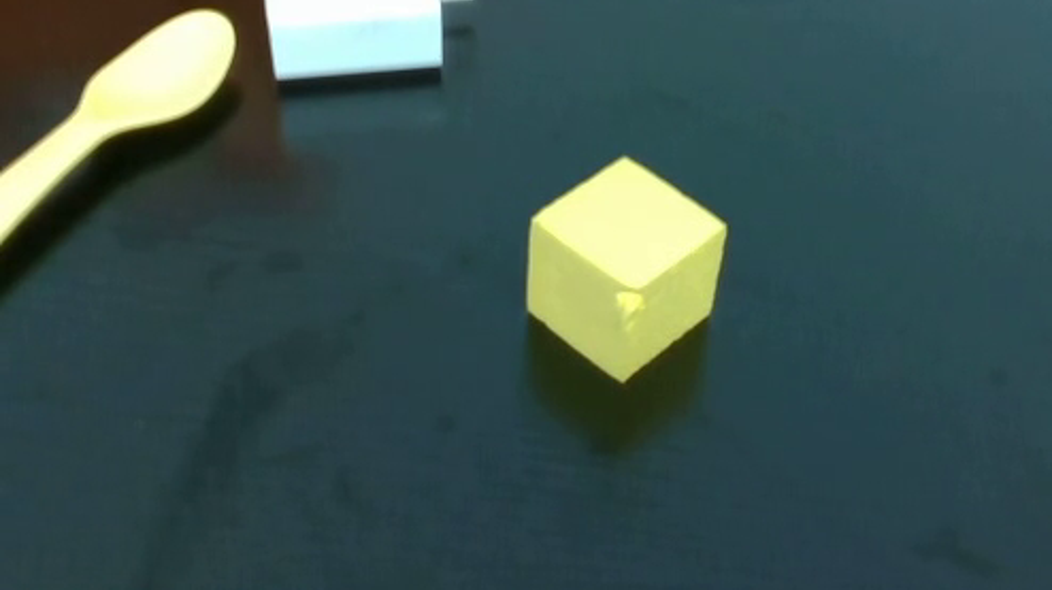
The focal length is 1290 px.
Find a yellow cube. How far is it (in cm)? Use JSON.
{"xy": [622, 267], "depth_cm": 33.1}
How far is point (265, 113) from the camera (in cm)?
41.0
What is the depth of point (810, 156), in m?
0.432
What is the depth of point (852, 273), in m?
0.391
